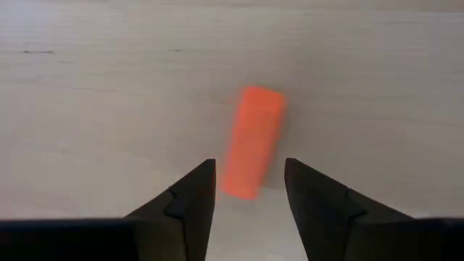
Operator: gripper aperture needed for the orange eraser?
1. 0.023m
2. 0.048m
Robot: 1. 0.023m
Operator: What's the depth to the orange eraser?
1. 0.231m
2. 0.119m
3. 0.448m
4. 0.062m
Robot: 2. 0.119m
